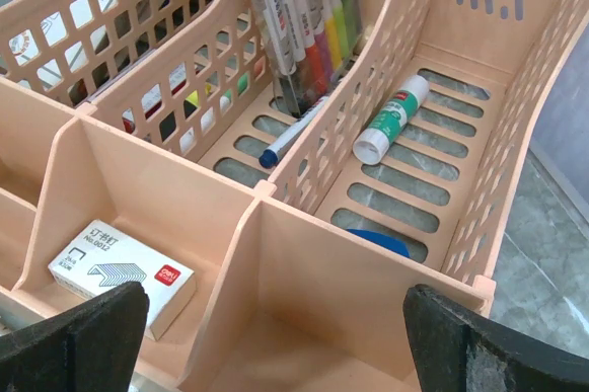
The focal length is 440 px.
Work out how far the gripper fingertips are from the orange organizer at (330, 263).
2.3 cm.
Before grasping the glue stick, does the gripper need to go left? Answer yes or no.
No.
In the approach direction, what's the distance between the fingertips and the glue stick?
15.4 cm.
